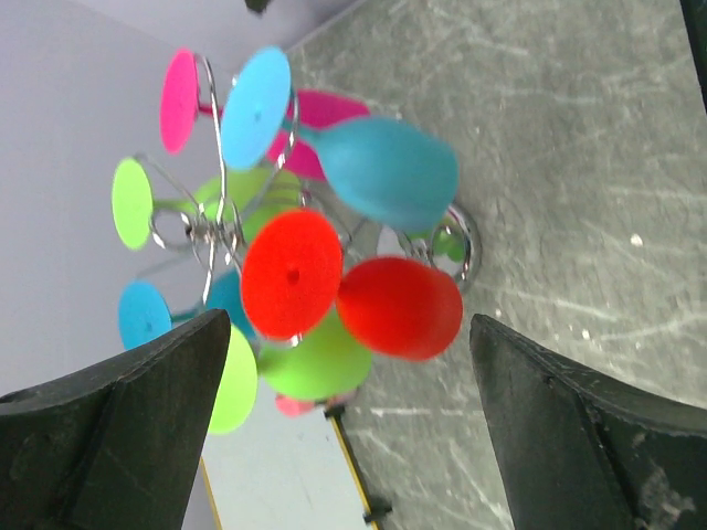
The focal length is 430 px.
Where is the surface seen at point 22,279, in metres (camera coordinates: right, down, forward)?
(-0.424, 0.015, 0.550)

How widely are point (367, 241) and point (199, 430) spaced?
52.0 cm

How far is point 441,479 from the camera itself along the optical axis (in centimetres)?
54.9

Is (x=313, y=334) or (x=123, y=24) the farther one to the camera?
(x=123, y=24)

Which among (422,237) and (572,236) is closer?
(572,236)

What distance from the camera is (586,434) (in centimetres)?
7.5

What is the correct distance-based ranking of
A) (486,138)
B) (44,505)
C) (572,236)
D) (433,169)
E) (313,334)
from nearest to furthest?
(44,505) < (433,169) < (313,334) < (572,236) < (486,138)

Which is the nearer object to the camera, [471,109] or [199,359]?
[199,359]

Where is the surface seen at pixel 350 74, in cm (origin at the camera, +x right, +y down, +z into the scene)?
(-0.3, -29.6, 65.8)

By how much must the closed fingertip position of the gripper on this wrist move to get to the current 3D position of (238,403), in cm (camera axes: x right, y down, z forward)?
(-7.6, 7.0, 13.2)

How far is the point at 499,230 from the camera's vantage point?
1.669 ft

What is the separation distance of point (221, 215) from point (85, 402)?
0.254 meters

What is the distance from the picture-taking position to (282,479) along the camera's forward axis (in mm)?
617

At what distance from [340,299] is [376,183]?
8.3cm

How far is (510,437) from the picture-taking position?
110 millimetres

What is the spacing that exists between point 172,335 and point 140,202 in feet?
0.919

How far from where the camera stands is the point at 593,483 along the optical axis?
0.072 m

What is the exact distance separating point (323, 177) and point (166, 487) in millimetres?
333

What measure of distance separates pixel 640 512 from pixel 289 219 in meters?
0.216

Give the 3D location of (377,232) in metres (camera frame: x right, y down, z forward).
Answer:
(0.035, -0.051, 0.620)

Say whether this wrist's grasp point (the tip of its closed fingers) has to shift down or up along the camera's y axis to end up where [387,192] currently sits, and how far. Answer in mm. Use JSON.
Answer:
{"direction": "up", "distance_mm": 71}

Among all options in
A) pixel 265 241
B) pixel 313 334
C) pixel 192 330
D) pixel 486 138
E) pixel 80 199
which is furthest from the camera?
pixel 80 199

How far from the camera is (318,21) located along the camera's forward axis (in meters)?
0.745

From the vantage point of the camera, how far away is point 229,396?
286 mm

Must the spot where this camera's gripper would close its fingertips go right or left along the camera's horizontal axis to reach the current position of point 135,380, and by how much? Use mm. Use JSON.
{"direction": "left", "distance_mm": 45}

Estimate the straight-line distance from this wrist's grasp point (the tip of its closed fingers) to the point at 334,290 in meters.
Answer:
0.079

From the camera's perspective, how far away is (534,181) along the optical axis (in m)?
0.485
